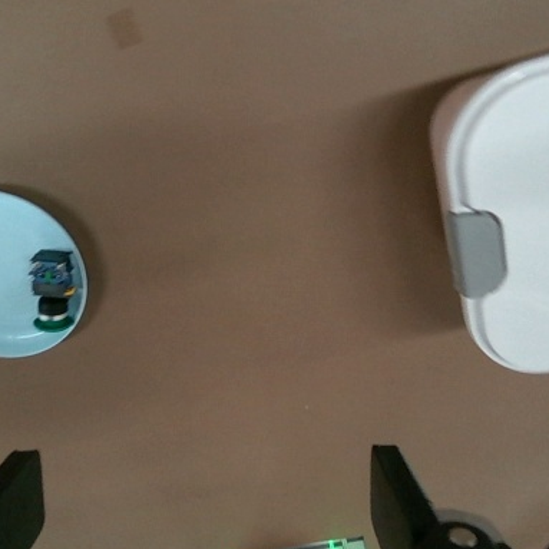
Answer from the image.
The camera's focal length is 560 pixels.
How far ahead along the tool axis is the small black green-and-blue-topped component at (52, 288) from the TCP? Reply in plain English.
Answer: The gripper's remaining advance to be level with the small black green-and-blue-topped component at (52, 288) is 383 mm.
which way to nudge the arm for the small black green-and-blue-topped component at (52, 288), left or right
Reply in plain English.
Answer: Compared with the jaws, the small black green-and-blue-topped component at (52, 288) is off to the left.
